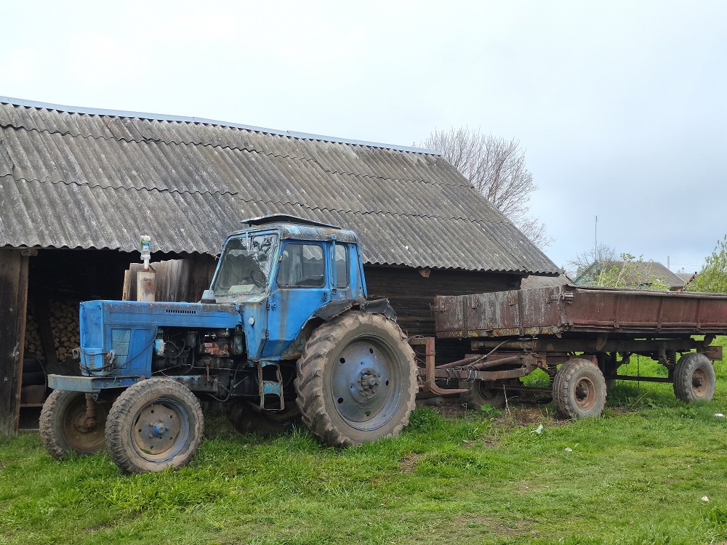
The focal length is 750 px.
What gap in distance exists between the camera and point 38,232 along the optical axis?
9.19m

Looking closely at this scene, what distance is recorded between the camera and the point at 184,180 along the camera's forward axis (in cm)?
1188

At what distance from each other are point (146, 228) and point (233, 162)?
10.6 feet

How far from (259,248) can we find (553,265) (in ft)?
23.9

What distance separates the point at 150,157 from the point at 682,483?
9355mm

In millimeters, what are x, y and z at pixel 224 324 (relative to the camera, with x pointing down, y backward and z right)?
(515, -7405, -1379)

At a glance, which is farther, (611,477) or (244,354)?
(244,354)

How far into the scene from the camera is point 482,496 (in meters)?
5.99

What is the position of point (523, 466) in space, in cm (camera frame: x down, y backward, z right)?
(182, -697, 149)

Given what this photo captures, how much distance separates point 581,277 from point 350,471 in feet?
99.5

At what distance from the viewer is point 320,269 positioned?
7880 mm

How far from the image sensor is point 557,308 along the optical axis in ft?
30.5

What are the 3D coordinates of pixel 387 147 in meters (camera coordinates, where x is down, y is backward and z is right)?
(-2.79, -16.56, 0.53)

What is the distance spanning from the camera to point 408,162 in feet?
52.6

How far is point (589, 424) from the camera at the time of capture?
9.00 m

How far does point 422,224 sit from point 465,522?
327 inches

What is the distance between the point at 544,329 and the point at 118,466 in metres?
5.42

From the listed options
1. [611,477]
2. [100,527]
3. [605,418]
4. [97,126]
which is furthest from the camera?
[97,126]

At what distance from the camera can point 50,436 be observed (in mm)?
7096

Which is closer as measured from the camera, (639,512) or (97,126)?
(639,512)

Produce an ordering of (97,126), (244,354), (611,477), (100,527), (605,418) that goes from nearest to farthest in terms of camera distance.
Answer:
(100,527) < (611,477) < (244,354) < (605,418) < (97,126)

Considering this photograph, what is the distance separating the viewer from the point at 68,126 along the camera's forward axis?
1228cm

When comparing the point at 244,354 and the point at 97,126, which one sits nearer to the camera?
the point at 244,354
